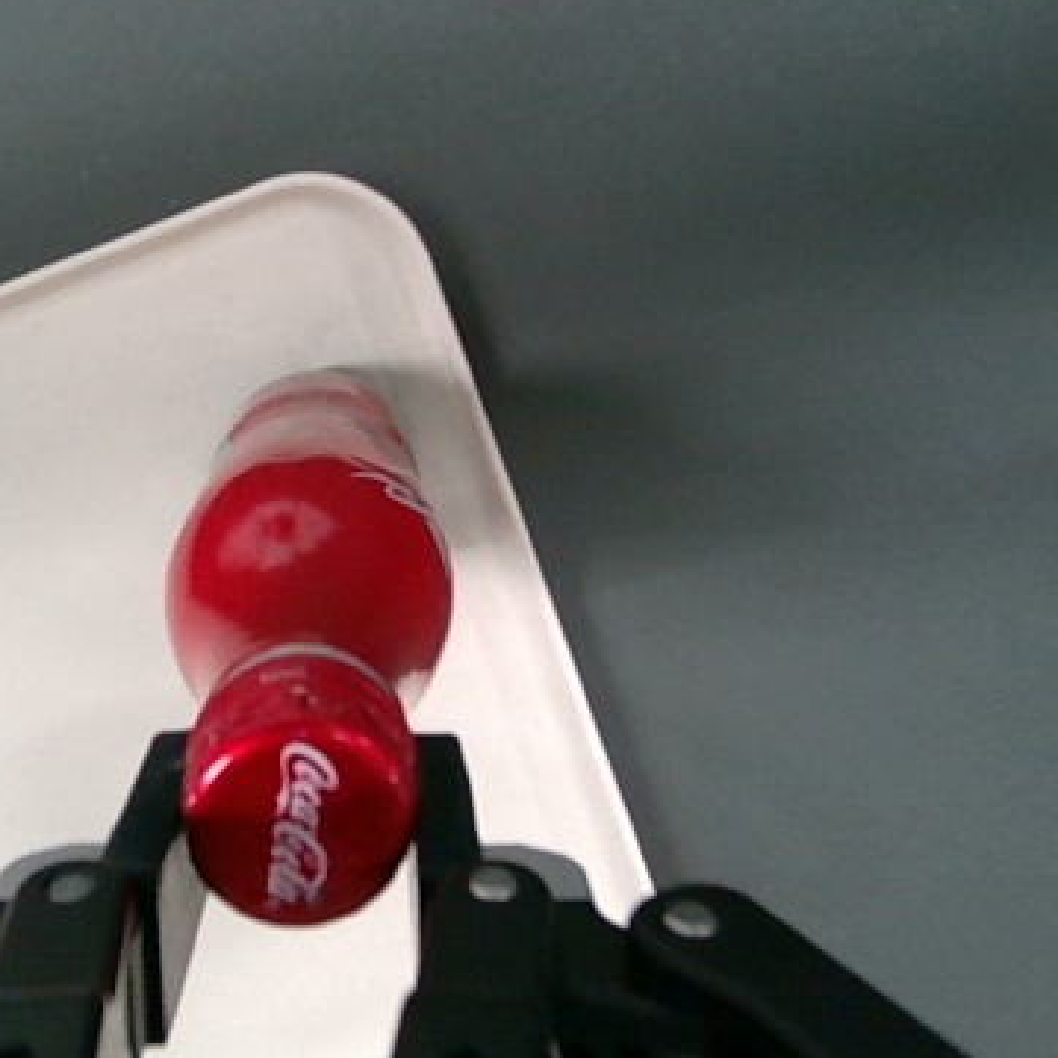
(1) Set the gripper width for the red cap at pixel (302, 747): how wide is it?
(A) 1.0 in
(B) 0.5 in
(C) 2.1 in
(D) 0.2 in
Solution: A
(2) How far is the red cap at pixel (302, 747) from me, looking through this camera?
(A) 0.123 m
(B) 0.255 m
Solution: A
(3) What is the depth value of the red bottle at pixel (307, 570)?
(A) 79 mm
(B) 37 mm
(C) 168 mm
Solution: C
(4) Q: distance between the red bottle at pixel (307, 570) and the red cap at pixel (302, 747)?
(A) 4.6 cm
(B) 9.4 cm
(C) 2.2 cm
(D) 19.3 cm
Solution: A
